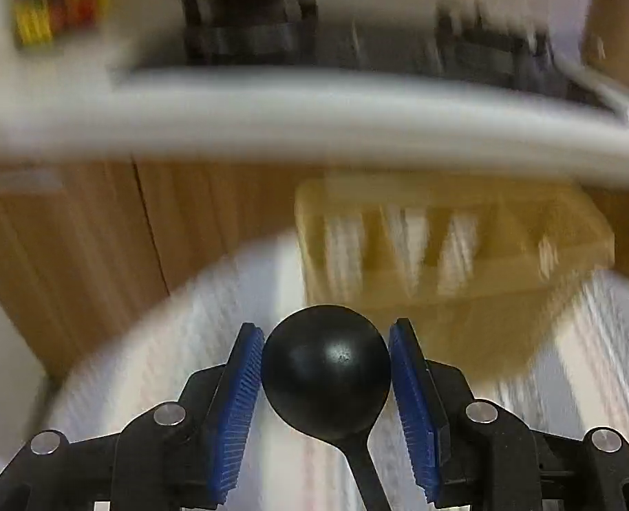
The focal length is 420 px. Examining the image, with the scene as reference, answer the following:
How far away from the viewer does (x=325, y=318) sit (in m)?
0.121

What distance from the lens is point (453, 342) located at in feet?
0.813

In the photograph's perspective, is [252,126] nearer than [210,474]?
No

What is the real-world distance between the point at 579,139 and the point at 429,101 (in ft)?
0.622

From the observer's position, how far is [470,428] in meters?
0.074

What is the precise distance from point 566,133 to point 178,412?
0.499 meters

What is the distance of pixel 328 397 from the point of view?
11.0 cm

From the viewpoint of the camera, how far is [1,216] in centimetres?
51.8

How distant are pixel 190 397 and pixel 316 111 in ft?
1.197

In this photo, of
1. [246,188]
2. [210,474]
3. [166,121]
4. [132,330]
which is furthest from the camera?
[132,330]

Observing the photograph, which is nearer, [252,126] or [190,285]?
[252,126]

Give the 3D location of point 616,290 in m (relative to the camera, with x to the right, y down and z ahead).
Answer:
(0.324, 0.043, 0.371)

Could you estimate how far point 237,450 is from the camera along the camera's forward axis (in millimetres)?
86

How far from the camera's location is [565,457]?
0.066 meters

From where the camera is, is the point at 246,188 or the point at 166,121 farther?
the point at 246,188

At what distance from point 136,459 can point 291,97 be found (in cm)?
41.4

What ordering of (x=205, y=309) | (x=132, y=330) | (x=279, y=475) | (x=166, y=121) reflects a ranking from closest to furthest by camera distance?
(x=279, y=475)
(x=205, y=309)
(x=166, y=121)
(x=132, y=330)

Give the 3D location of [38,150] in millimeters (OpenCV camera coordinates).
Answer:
(-348, -125, 437)

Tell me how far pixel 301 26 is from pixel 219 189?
0.337 m

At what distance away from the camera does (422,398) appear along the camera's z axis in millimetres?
86

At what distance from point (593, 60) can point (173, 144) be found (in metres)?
0.793

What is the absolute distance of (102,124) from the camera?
0.413 metres

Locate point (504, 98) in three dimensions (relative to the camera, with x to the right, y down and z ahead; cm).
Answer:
(23.9, -19.6, 47.0)
